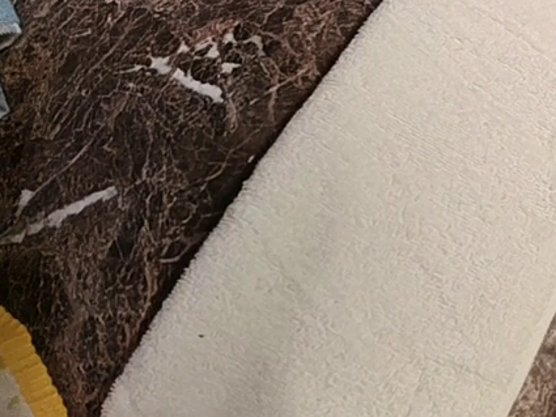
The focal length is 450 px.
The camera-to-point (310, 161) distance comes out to 6 in.
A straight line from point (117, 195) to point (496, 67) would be 7 in long.
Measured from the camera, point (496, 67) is 7 in away.
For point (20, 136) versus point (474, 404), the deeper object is point (20, 136).
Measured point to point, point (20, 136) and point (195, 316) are 4 in apart.
